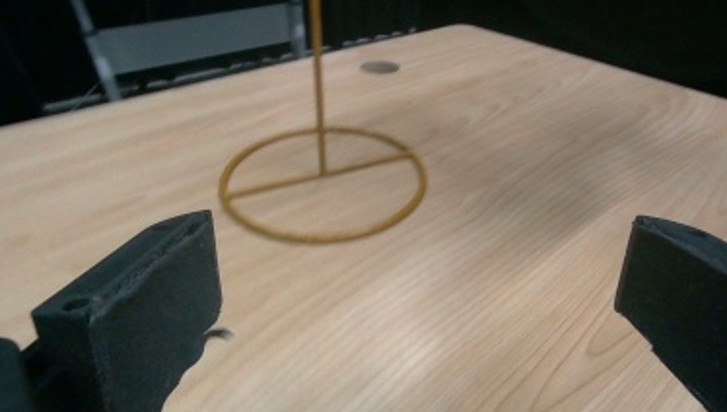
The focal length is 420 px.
**What distance separates the spot at pixel (30, 189) from the spot at pixel (560, 407)?
A) 75 centimetres
B) 39 centimetres**
B) 39 centimetres

**Where along the depth axis is the spot at pixel (560, 407), counting from the camera?
A) 13 centimetres
B) 39 centimetres
C) 27 centimetres
D) 19 centimetres**
D) 19 centimetres

**Of the spot at pixel (311, 343) and the spot at pixel (218, 70), which one is farther from the camera?
A) the spot at pixel (218, 70)
B) the spot at pixel (311, 343)**
A) the spot at pixel (218, 70)

**What's the distance between the spot at pixel (311, 343) and the spot at pixel (420, 61)?
A) 45 centimetres
B) 84 centimetres
C) 13 centimetres
D) 24 centimetres**
A) 45 centimetres

**Of the two, the spot at pixel (2, 76) and the spot at pixel (30, 189), which is closest to the camera?
A) the spot at pixel (2, 76)
B) the spot at pixel (30, 189)**
B) the spot at pixel (30, 189)

**How far into the scene is the spot at pixel (255, 315), counting from the camera?
A) 14 centimetres
B) 37 centimetres
C) 23 centimetres**
C) 23 centimetres

**Could you estimate how far the spot at pixel (420, 61) is from the camera?
A) 57 centimetres
B) 83 centimetres**
A) 57 centimetres

